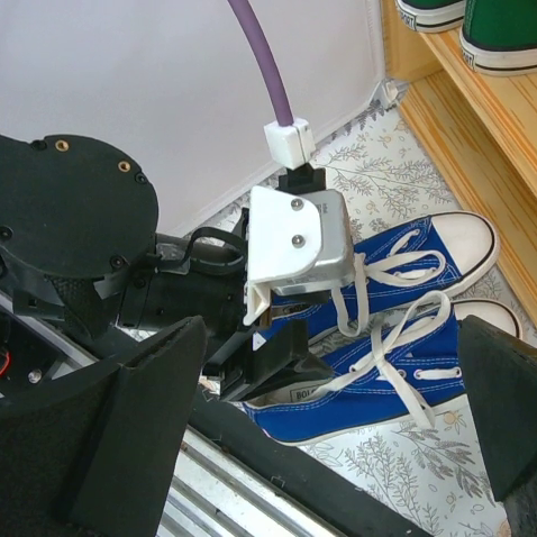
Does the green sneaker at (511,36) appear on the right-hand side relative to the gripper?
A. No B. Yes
B
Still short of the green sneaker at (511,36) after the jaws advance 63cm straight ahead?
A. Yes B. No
B
